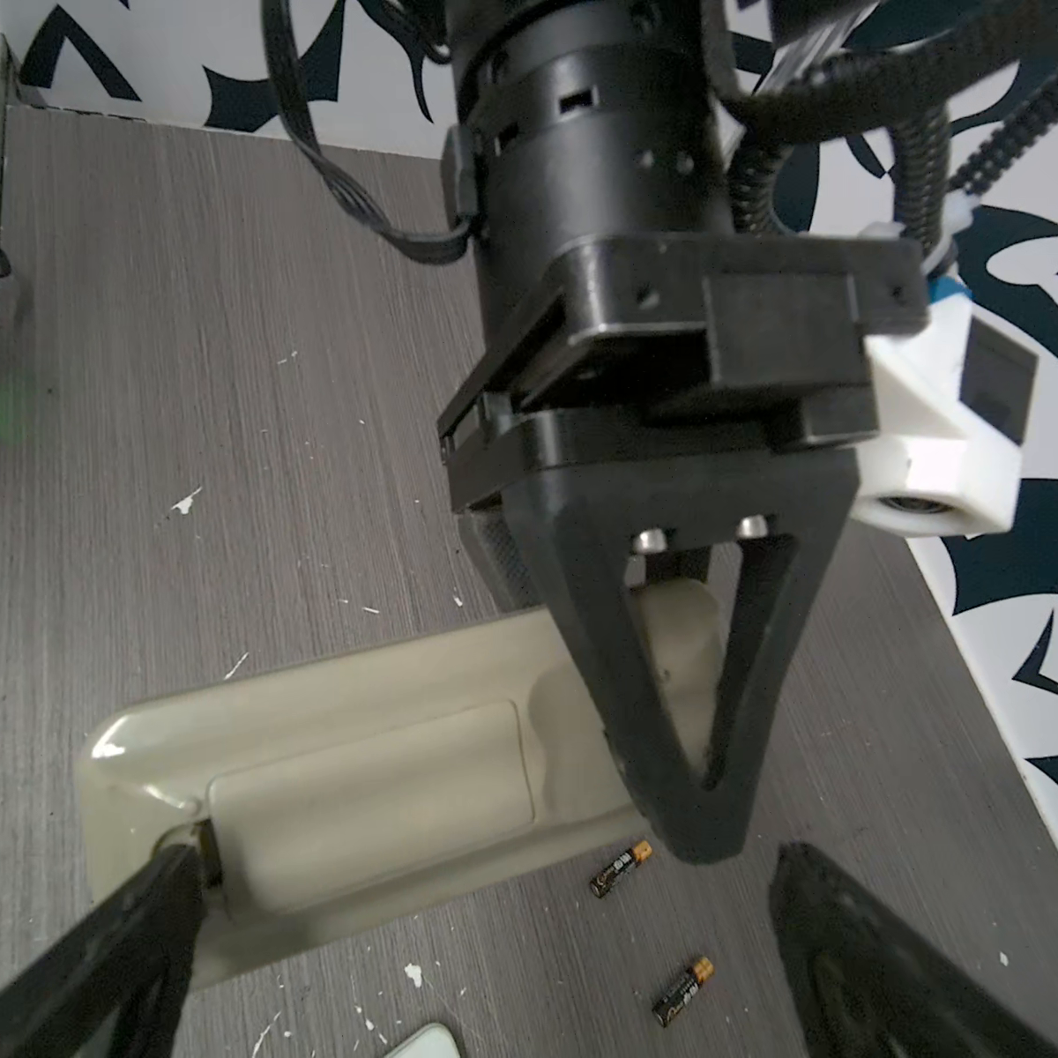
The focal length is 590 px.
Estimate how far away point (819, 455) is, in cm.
11.0
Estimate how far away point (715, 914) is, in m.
0.369
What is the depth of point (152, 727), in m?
0.103
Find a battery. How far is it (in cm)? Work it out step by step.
Position in the image: (699, 972)
Opposite edges: (657, 1018), (710, 960)
Size in pixels = sqrt((710 - 657)**2 + (1018 - 960)**2) = 79 px
Physical size ~ 4.3 cm
Depth = focal length * physical size / size in pixels = 590 * 4.3 / 79 = 32.1 cm
